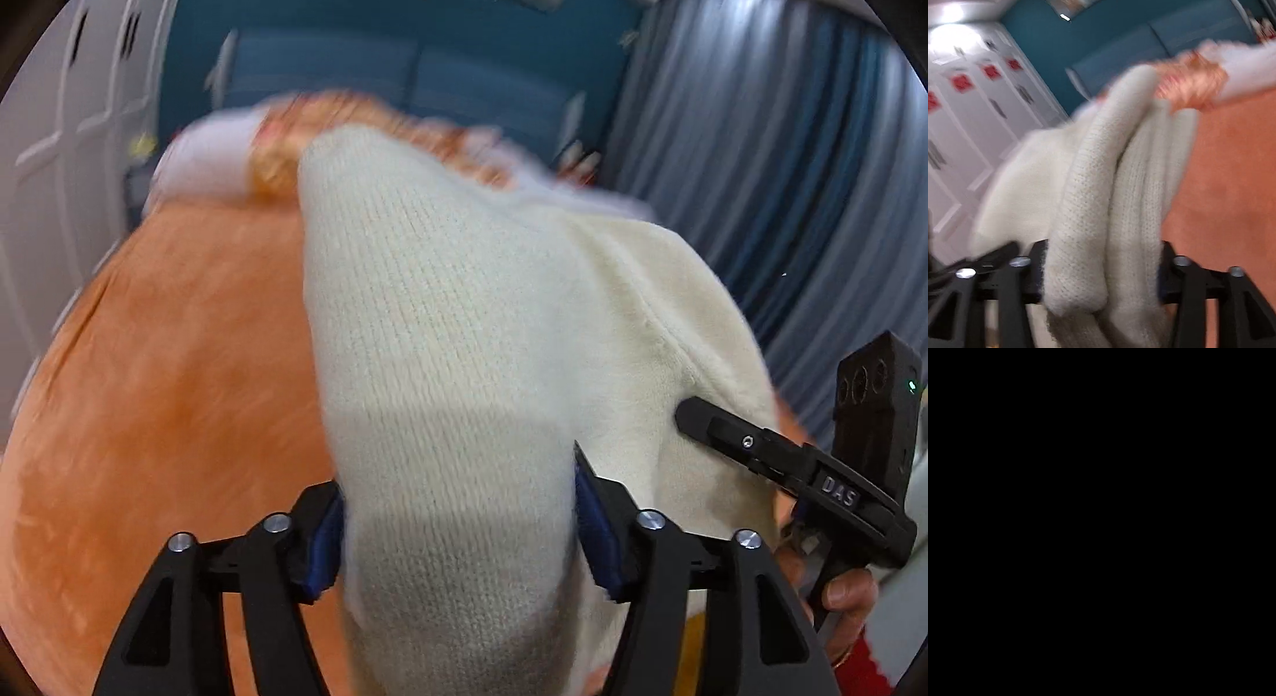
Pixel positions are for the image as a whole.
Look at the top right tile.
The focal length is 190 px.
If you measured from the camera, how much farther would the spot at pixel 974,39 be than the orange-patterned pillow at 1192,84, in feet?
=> 1.7 ft
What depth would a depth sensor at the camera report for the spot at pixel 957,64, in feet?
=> 3.7 ft
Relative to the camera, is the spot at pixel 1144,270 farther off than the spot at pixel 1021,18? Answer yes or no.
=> no
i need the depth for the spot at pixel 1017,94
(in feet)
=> 5.6 ft
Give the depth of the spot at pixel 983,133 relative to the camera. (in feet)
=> 4.3 ft
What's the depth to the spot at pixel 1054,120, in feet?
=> 6.9 ft
